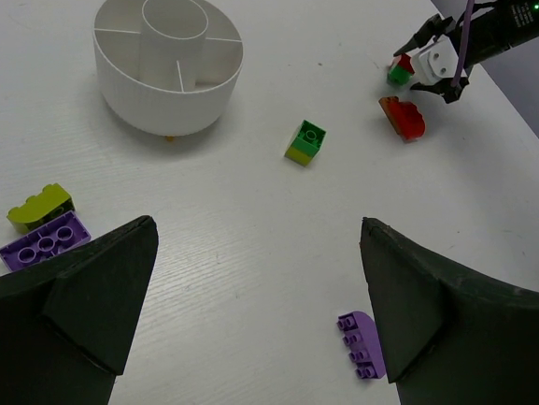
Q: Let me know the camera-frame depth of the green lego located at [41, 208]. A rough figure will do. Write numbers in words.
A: thirty-one centimetres
